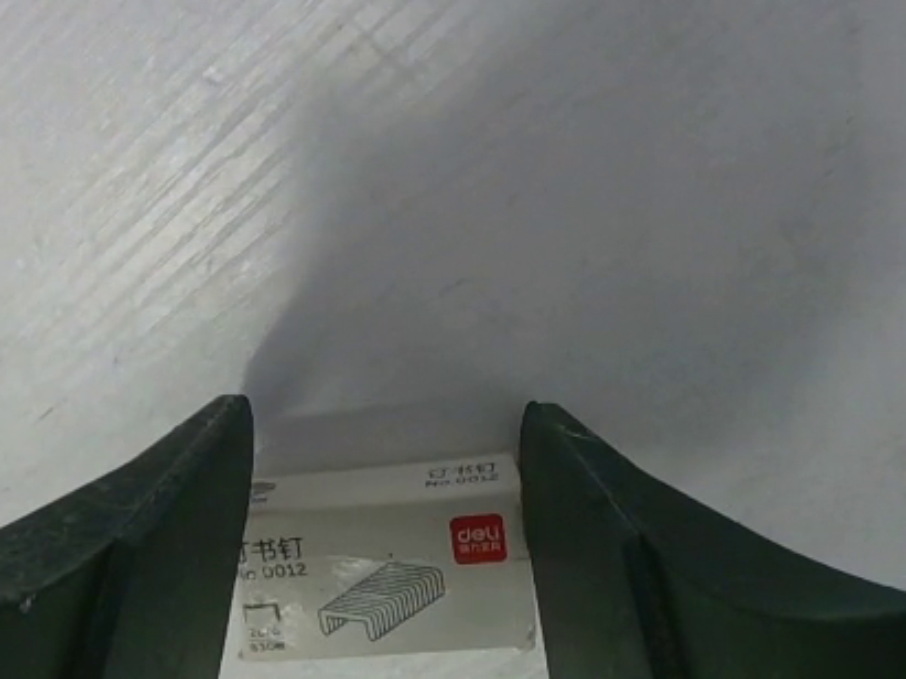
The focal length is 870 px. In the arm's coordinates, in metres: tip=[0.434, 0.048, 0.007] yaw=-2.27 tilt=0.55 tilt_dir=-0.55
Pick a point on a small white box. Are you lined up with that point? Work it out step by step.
Small white box: at (373, 561)
Spot straight below the gripper: (384, 417)
Gap right in the picture ≈ 0.000 m
Gap up in the picture ≈ -0.017 m
Picture right, in the arm's axes = (cos(yaw), sin(yaw)) = (cos(-2.27), sin(-2.27)) = (-0.644, -0.765)
Picture up, in the arm's axes = (-sin(yaw), cos(yaw)) = (0.765, -0.644)
Move = gap right * picture right + gap up * picture up = 0.000 * (-0.644, -0.765) + (-0.017) * (0.765, -0.644) = (-0.013, 0.011) m
Goal = tip + move = (0.434, 0.048) + (-0.013, 0.011) = (0.421, 0.059) m
Distance to move = sqrt((-0.013)^2 + 0.011^2) = 0.017 m
Lined up (within 0.02 m)? 0.017 < 0.02, so yes
